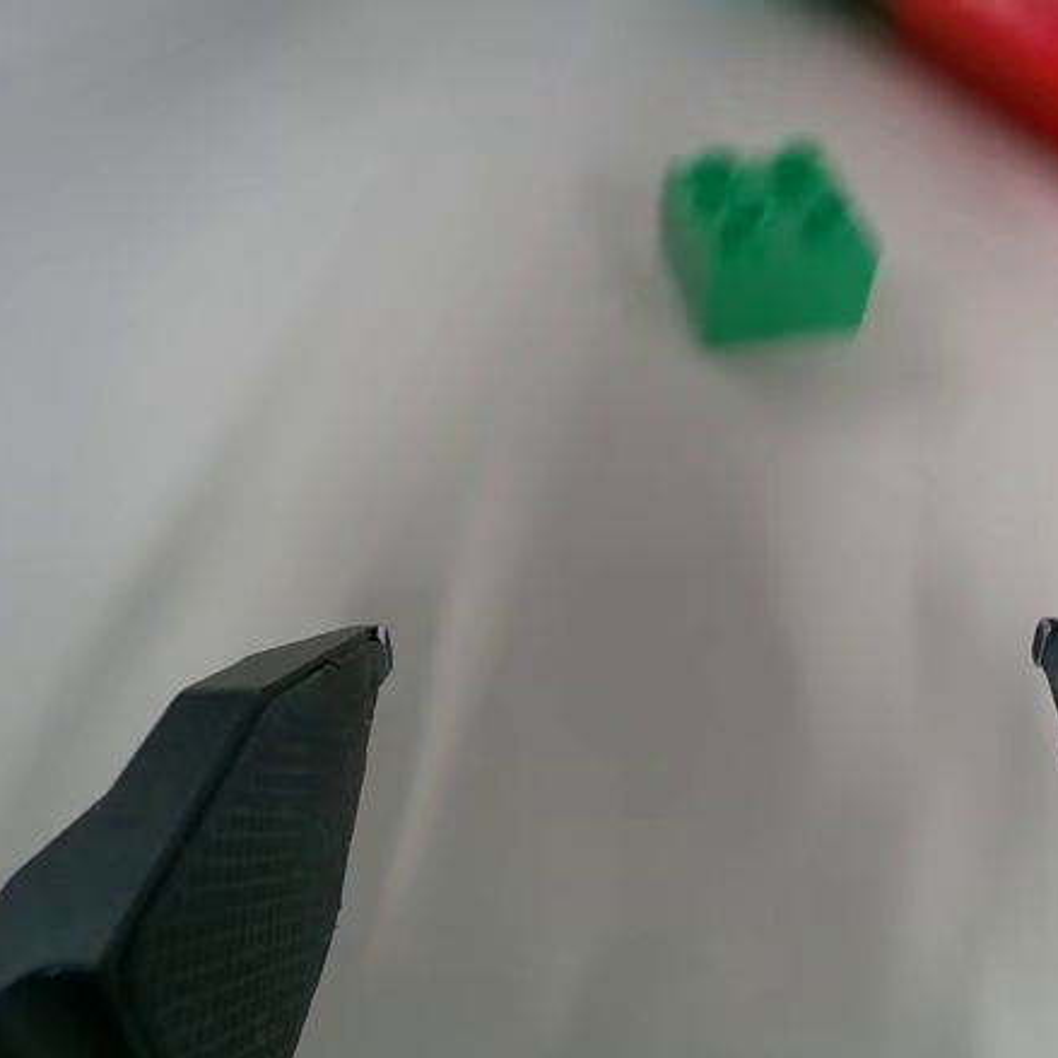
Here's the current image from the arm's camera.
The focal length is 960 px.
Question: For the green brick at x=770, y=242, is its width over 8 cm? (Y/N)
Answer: N

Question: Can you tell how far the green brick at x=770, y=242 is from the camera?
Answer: The camera is 17.0 cm from the green brick at x=770, y=242.

